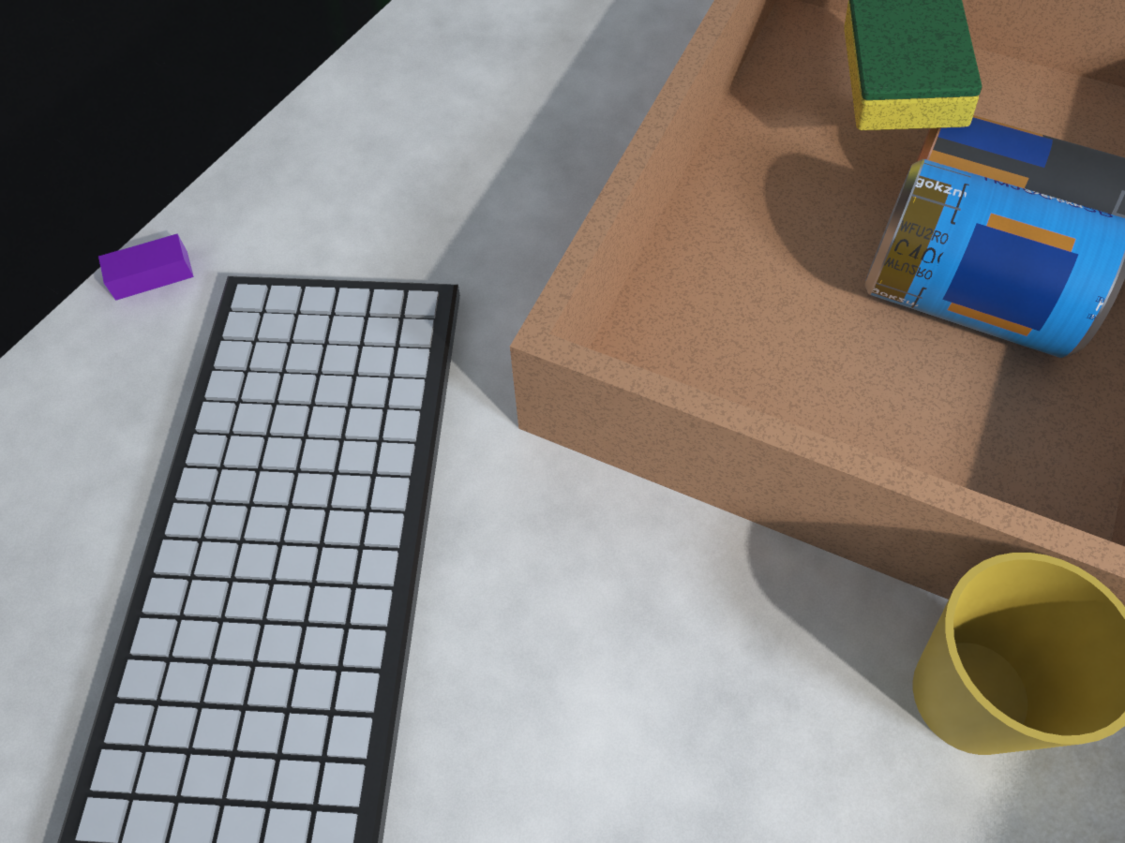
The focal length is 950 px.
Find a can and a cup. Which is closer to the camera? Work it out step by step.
Can: pixel (999, 258), depth ≈ 45.7 cm
Cup: pixel (1024, 658), depth ≈ 41.3 cm
Depths: 41.3 < 45.7
Closer: cup
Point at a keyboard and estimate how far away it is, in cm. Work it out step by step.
Pixel: (278, 576)
Opposite edges: (146, 547), (418, 586)
Span in pixels = √((418 - 146)² + (586 - 547)²) = 275 px
Physical span ≈ 13.1 cm
Distance from the camera = focal length × physical span / span in pixels = 950 × 13.1 / 275 = 45.3 cm
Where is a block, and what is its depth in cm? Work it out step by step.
Pixel: (145, 267)
Opposite edges: (103, 279), (188, 254)
Span in pixels = √((188 - 103)² + (279 - 254)²) = 89 px
Physical span ≈ 4.7 cm
Distance from the camera = focal length × physical span / span in pixels = 950 × 4.7 / 89 = 50.2 cm
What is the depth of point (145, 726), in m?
0.401
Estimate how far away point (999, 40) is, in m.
0.618
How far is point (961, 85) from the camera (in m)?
0.495
